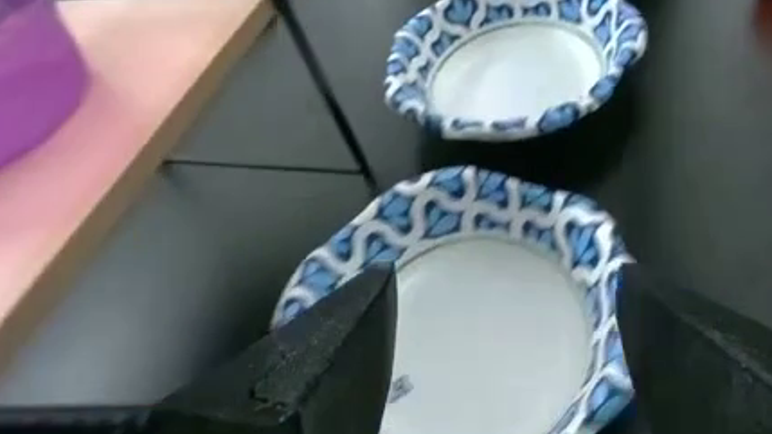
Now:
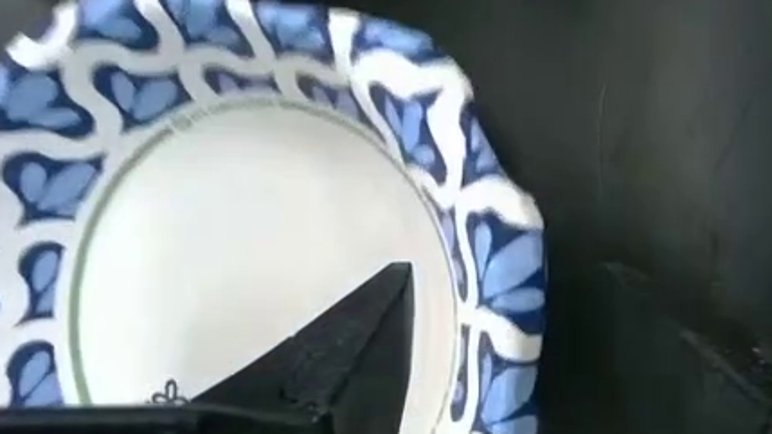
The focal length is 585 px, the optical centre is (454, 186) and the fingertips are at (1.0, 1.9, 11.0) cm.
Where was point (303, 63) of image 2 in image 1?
[532, 213]
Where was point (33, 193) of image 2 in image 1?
[370, 255]
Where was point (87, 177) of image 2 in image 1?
[393, 257]
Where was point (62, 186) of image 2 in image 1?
[382, 256]
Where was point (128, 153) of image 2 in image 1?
[415, 253]
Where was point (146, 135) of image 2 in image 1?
[428, 245]
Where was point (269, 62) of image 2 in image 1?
[513, 212]
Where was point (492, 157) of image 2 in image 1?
[623, 250]
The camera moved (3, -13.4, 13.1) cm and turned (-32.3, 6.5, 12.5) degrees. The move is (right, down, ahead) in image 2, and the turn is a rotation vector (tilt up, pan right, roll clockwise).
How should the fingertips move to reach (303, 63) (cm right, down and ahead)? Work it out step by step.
In image 1: (532, 213)
Lens distortion: small
With the camera's turn undone = (532, 213) rotated by (32.3, -6.5, -12.5) degrees = (435, -157)
Disparity in y = -157 - 63 = -220 px
Pixels from centre = -157 - 186 = -343 px
Depth = (focal length × move down - pixels from centre × move ahead) / disparity = (585 × (-13.4) - (-343) × 13.1) / (-220) = (-7839 - (-4493.3)) / (-220) = -3345.7 / (-220) = 15.2 cm
Right of the camera = (x - centre x) × depth / focal length = (303 - 454) × 15.2 / 585 = -3.9 cm
Down from the camera = (y - centre y) × depth / focal length = (63 - 186) × 15.2 / 585 = -3.2 cm
From the fingertips = (right, down, depth) - fingertips = (-3.9, -3.2, 15.2) - (1.0, 1.9, 11.0) = (-4.9, -5.1, 4.2) cm
Between the fingers? no
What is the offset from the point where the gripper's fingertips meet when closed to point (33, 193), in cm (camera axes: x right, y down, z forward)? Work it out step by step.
In image 1: (370, 255)
Lens distortion: small
With the camera's turn undone = (370, 255) rotated by (32.3, -6.5, -12.5) degrees = (268, -66)
Disparity in y = -66 - 193 = -259 px
Pixels from centre = -66 - 186 = -252 px
Depth = (focal length × move down - pixels from centre × move ahead) / disparity = (585 × (-13.4) - (-252) × 13.1) / (-259) = (-7839 - (-3301.2)) / (-259) = -4537.8 / (-259) = 17.5 cm
Right of the camera ≈ -12.8 cm
Down from the camera ≈ 0.2 cm
From the fingertips = (right, down, depth) - fingertips = (-12.8, 0.2, 17.5) - (1.0, 1.9, 11.0) = (-13.8, -1.7, 6.5) cm
Between the fingers? no
